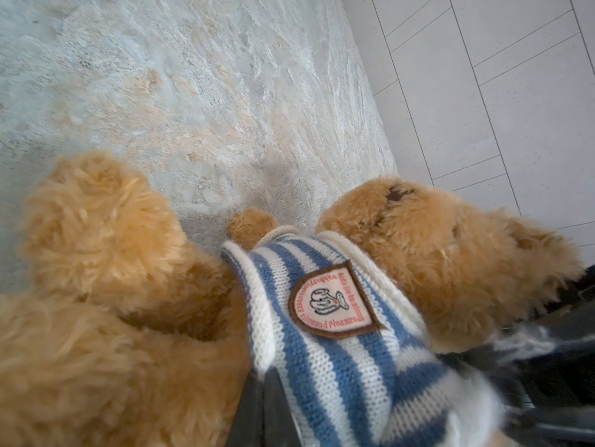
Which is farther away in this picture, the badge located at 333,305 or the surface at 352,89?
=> The surface at 352,89.
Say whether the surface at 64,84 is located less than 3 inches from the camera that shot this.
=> No.
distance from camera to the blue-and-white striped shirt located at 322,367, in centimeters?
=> 8.9 centimeters.
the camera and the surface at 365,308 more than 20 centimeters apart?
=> No.
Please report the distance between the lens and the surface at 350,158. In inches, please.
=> 17.3 inches.
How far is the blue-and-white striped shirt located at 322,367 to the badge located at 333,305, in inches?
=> 0.9 inches.
